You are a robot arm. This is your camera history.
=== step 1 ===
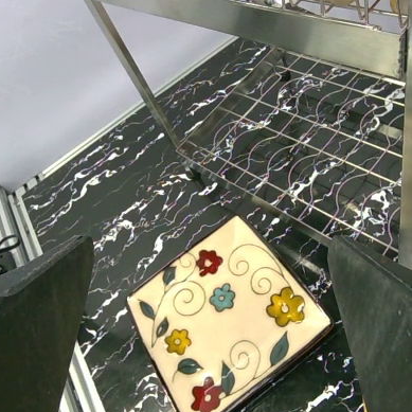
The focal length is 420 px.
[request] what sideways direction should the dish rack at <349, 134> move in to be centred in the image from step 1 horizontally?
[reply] left
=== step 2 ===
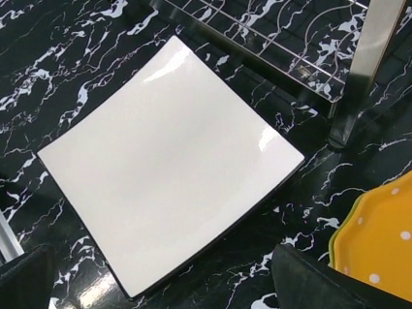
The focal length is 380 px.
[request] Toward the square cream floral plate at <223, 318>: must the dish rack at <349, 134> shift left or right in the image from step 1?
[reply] left
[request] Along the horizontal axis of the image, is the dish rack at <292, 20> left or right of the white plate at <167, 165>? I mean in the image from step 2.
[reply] right
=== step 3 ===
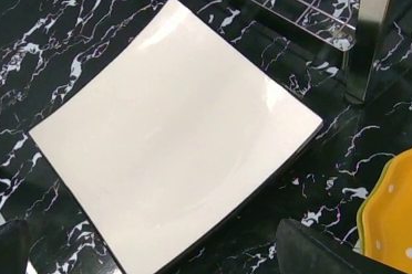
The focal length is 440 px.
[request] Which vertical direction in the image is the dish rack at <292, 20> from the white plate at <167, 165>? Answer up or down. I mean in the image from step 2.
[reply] up
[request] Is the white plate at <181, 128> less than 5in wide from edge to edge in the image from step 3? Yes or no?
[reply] No
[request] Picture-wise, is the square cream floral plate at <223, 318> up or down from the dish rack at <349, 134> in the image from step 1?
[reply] down
